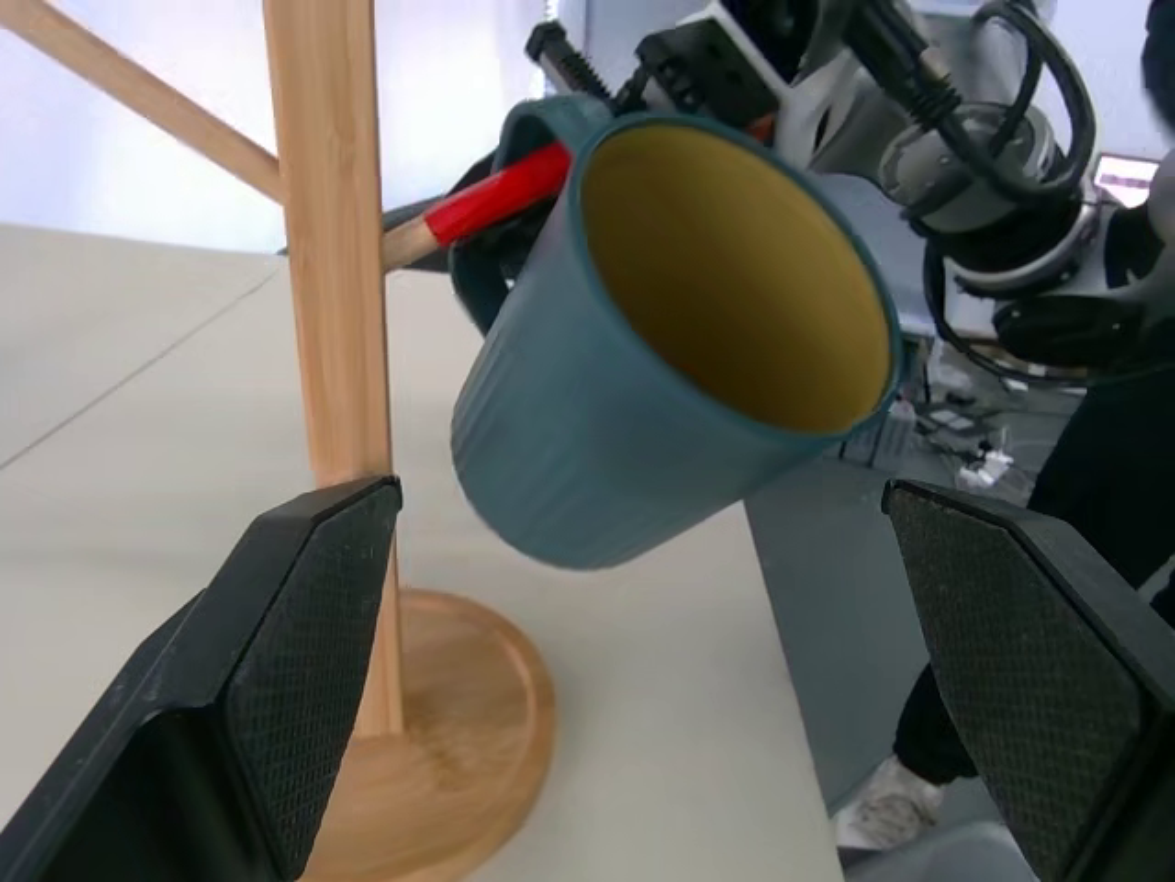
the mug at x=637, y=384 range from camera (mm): 126
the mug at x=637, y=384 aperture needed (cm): 8.8
